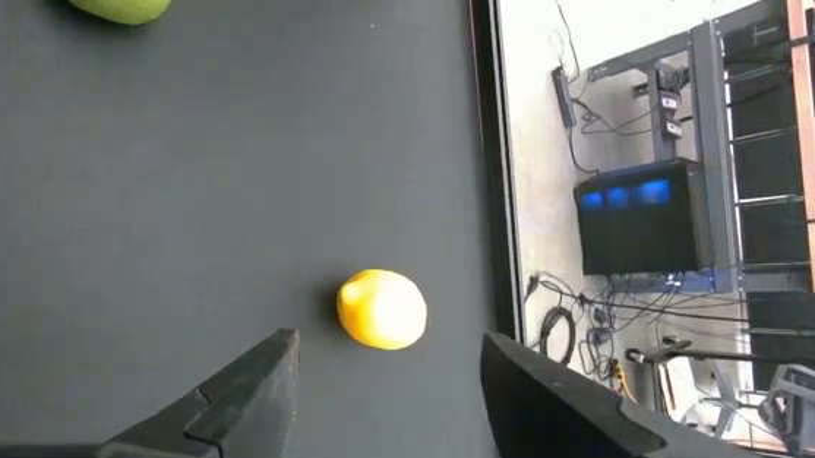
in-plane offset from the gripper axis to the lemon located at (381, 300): 8 mm to the right, 72 mm down
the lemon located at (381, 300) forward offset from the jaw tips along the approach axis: 182 mm
